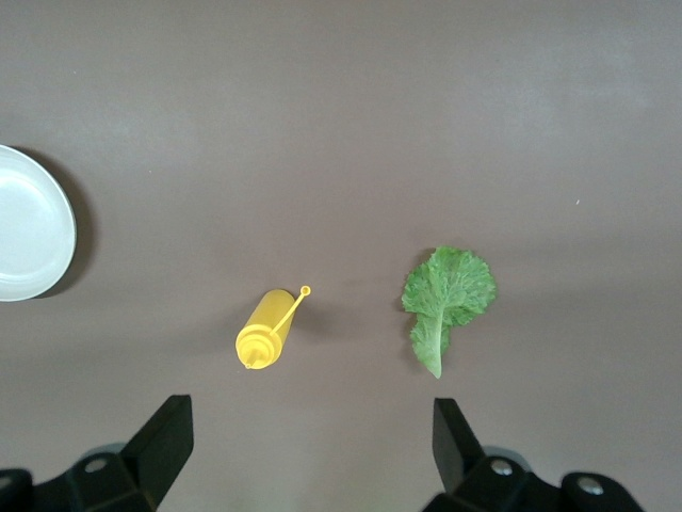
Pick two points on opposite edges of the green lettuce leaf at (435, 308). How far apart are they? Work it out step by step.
Real span ≈ 14.1 cm
Endpoints: (412, 342), (473, 255)
Span in pixels = √((473 − 412)² + (342 − 255)²) = 106 px
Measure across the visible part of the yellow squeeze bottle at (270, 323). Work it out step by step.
Real span ≈ 4.5 cm
Endpoints: (251, 314), (288, 332)
Span in pixels = √((288 − 251)² + (332 − 314)²) = 41 px
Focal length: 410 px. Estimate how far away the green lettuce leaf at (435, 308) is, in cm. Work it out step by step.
Depth = focal length × real span / span in pixels = 410 × 14.1 / 106 = 54.5 cm
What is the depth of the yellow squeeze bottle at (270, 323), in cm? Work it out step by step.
Depth = focal length × real span / span in pixels = 410 × 4.5 / 41 = 45.0 cm
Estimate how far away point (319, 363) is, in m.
0.580
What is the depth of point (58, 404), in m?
0.588
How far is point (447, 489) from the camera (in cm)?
12.7
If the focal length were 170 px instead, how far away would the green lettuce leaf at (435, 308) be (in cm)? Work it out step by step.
Depth = focal length × real span / span in pixels = 170 × 14.1 / 106 = 22.6 cm
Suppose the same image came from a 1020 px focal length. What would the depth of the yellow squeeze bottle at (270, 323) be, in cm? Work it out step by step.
Depth = focal length × real span / span in pixels = 1020 × 4.5 / 41 = 112.0 cm
